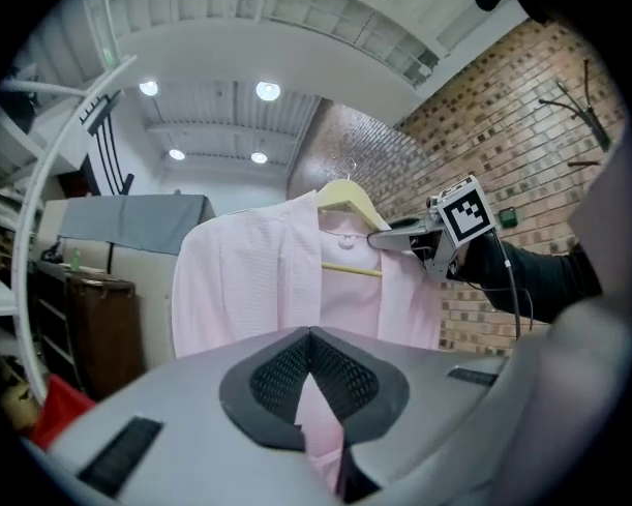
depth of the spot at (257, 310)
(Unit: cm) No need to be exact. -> It's roughly 16 centimeters from the lens.
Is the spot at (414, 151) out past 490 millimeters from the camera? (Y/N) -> Y
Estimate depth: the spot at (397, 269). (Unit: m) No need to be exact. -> 0.26 meters from the camera.
